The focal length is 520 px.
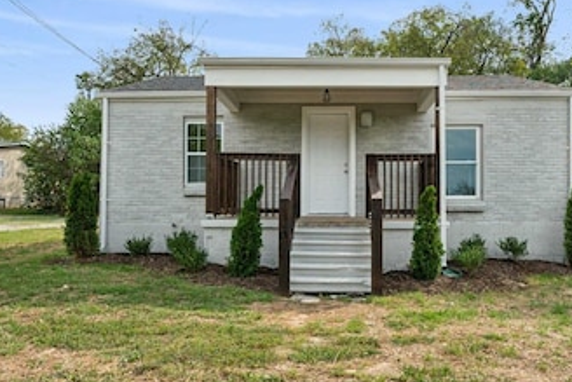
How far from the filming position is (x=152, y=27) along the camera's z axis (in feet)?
91.9

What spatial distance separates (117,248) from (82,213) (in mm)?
1026

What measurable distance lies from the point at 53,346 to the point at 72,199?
5208 mm

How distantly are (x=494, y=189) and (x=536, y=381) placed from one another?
20.5ft

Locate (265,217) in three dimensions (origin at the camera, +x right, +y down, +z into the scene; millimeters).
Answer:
(-312, 459, 8814)

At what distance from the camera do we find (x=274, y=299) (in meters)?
6.55

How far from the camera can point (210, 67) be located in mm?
8079

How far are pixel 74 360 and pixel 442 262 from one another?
5.41 metres

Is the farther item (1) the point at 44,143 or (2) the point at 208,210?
(1) the point at 44,143

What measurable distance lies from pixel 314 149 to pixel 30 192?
20.2m

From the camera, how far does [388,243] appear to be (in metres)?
8.32

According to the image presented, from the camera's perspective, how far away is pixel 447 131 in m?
9.52

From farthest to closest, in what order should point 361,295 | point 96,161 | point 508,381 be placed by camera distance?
point 96,161
point 361,295
point 508,381

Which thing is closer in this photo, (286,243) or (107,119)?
(286,243)

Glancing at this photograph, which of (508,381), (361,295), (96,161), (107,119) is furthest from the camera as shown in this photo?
(96,161)

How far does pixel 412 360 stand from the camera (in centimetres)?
396

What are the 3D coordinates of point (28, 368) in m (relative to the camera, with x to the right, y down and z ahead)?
(-1.84, 1.29, 3.84)

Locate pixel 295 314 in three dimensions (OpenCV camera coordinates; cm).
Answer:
(12, 138, 570)

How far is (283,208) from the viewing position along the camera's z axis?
24.1 ft

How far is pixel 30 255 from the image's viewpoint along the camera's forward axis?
1006 centimetres

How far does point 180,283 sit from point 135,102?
4.28 meters

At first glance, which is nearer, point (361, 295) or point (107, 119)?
point (361, 295)

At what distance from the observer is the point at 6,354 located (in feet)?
13.7
